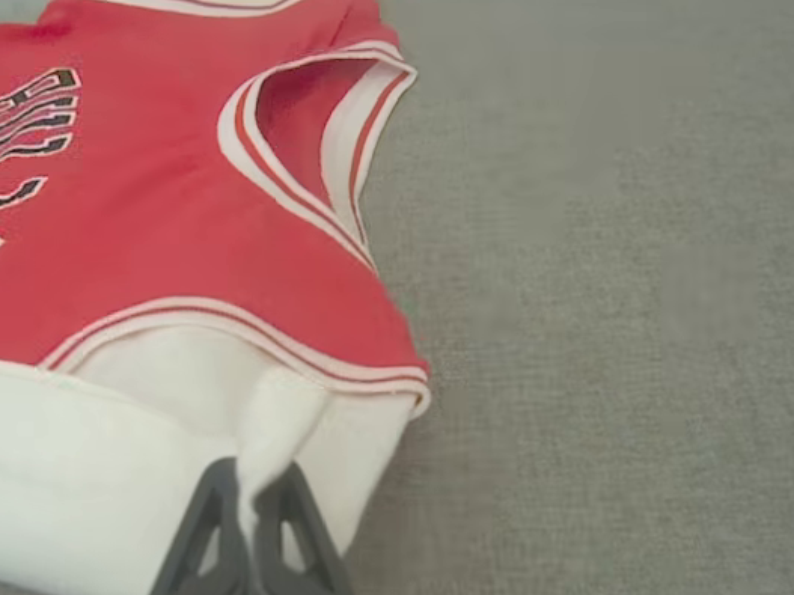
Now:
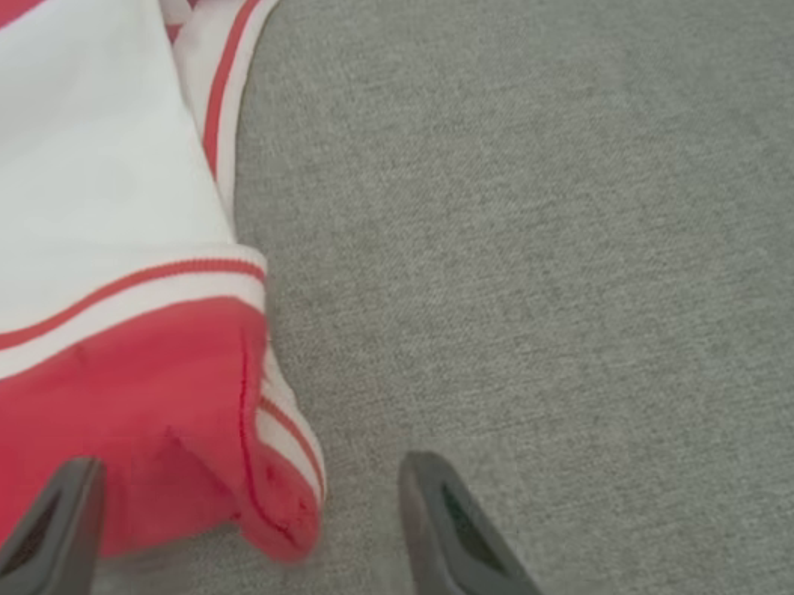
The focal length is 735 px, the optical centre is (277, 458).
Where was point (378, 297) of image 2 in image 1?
[434, 442]
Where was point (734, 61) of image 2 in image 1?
[733, 304]
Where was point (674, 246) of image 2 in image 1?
[649, 440]
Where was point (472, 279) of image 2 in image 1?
[501, 441]
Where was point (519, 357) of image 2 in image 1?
[522, 501]
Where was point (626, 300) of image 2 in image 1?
[605, 474]
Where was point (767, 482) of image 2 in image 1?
out of view
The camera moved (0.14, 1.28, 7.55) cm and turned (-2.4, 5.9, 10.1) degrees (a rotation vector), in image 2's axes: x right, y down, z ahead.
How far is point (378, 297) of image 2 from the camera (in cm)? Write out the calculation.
Same point in image 1: (434, 442)
Lens distortion: small
Corrected for the turn = (434, 442) rotated by (2.4, -5.9, -10.1) degrees = (349, 391)
Disparity in y = 391 - 297 = 94 px
Pixels from centre = 391 - 458 = -67 px
Depth = (focal length * move down - pixels from centre * move ahead) / disparity = (735 * 1.28 - (-67) * 7.55) / 94 = (940.8 - (-505.85)) / 94 = 1446.65 / 94 = 15.4 cm
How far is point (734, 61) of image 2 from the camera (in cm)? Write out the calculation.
Same point in image 1: (733, 304)
Lens distortion: too large to triangulate
Estimated depth ~ 17.8 cm
